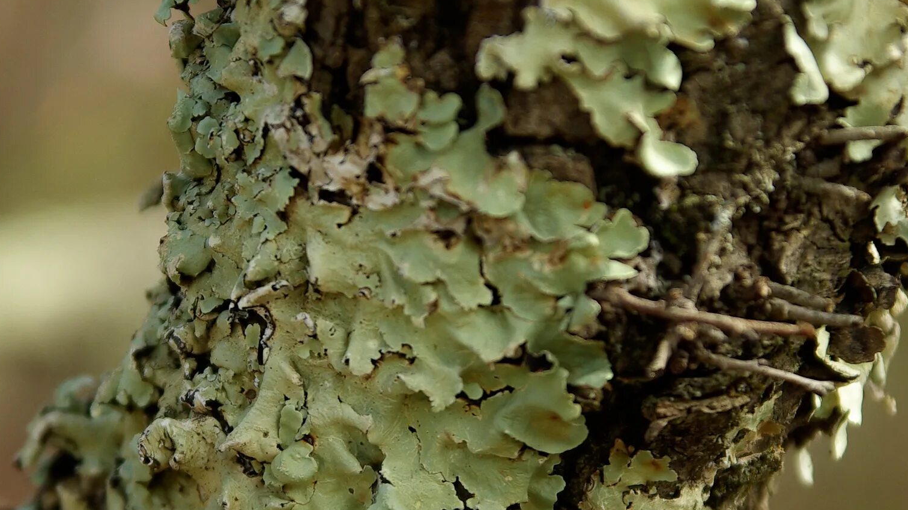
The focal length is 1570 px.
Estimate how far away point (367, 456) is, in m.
0.20
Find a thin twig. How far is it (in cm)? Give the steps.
Pixel: (703, 316)
Edges: (595, 296), (811, 336)
Apparent size = √((811 - 595)² + (336 - 296)²) = 220 px
Real size ≈ 2.5 cm
Depth = focal length · real size / apparent size = 1570 · 2.5 / 220 = 17.8 cm
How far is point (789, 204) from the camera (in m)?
0.18
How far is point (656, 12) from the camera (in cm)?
17.4
